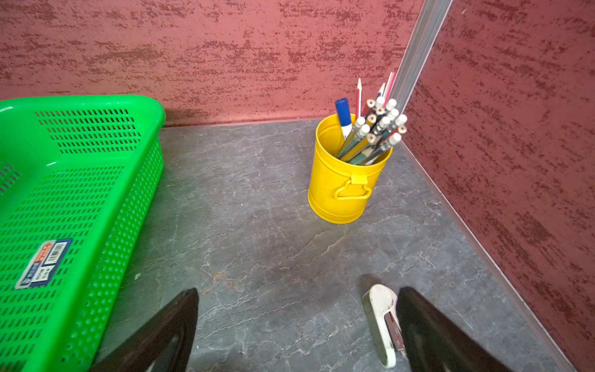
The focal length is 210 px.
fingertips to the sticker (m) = 0.345
